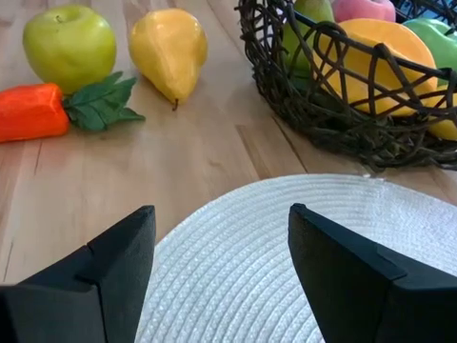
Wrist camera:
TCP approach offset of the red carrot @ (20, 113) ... 12.5 cm
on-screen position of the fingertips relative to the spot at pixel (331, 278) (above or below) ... Above
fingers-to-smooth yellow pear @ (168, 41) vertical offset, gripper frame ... 6.9 cm up
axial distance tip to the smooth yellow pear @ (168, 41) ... 21.3 cm
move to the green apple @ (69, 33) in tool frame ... 11.8 cm left, 7.4 cm up, 17.8 cm forward
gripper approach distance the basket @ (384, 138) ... 15.0 cm
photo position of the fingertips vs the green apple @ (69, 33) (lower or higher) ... Lower
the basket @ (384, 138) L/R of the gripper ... Right
